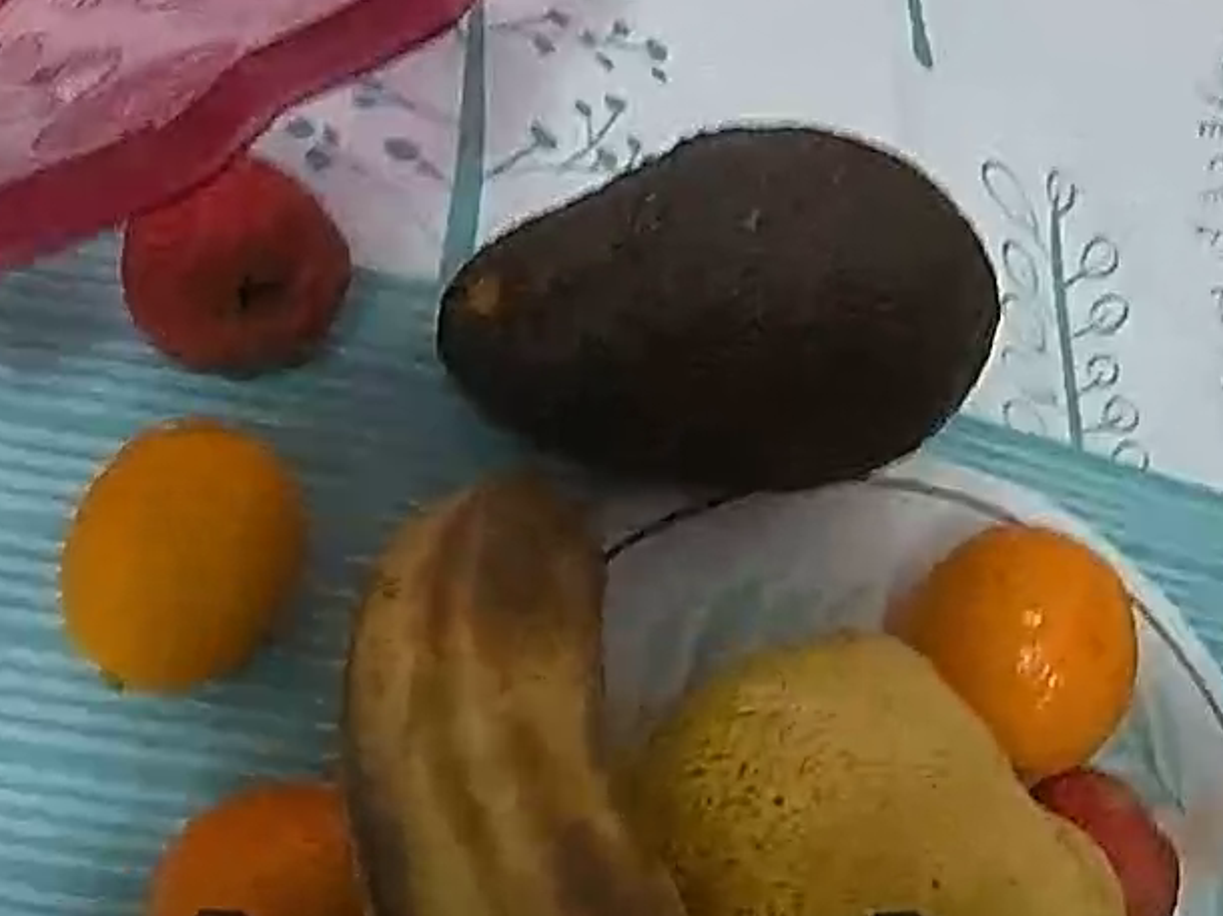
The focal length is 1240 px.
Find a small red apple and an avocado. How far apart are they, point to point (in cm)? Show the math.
Small red apple: at (237, 261), depth ~ 16.4 cm
Avocado: at (720, 303), depth ~ 16.1 cm
Difference in the image plane ~ 6.7 cm
Depth difference = 16.4 - 16.1 = 0.3 cm
Distance = sqrt(difference in the image plane**2 + depth difference**2) = sqrt(6.7**2 + 0.3**2) = 6.7 cm
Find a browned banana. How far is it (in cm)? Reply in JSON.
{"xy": [548, 912], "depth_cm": 11.3}
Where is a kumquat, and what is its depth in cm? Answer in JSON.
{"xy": [177, 554], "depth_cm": 15.1}
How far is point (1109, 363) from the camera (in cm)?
24.1
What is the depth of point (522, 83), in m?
0.216
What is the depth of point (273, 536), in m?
0.159
